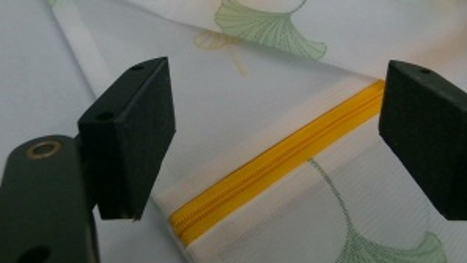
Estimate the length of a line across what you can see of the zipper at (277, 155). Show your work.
Actual span ≈ 1.2 cm
Endpoints: (271, 146), (288, 171)
Span in pixels = √((288 − 271)² + (171 − 146)²) = 30 px
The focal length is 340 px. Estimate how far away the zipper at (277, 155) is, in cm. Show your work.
Depth = focal length × actual span ÷ span in pixels = 340 × 1.2 ÷ 30 = 13.6 cm
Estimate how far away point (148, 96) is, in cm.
8.5
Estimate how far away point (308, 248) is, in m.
0.120
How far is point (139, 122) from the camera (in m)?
0.079
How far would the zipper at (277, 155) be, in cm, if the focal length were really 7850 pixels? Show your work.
Depth = focal length × actual span ÷ span in pixels = 7850 × 1.2 ÷ 30 = 314.0 cm
